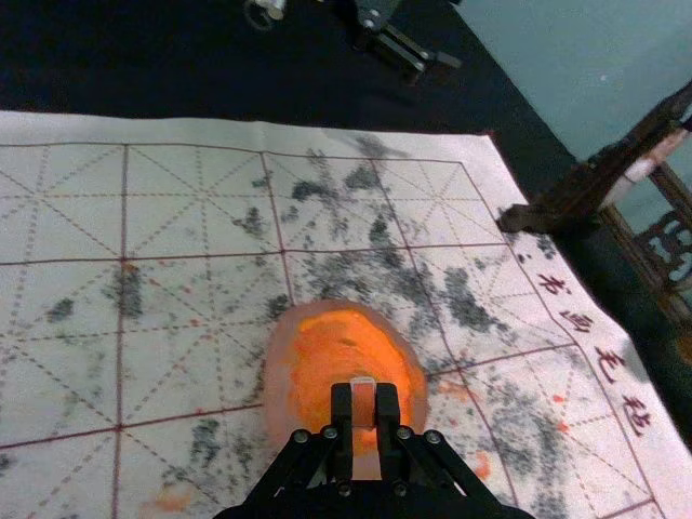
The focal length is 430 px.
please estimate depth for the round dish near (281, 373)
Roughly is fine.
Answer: 23 centimetres
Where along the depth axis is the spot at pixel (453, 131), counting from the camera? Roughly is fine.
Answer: 44 centimetres
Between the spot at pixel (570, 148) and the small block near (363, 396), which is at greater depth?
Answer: The spot at pixel (570, 148)
